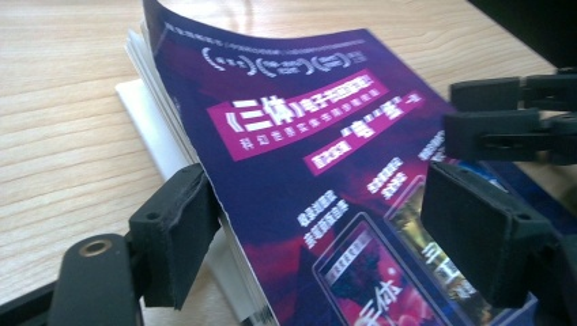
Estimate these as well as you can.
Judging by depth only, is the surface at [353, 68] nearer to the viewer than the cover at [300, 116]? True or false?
false
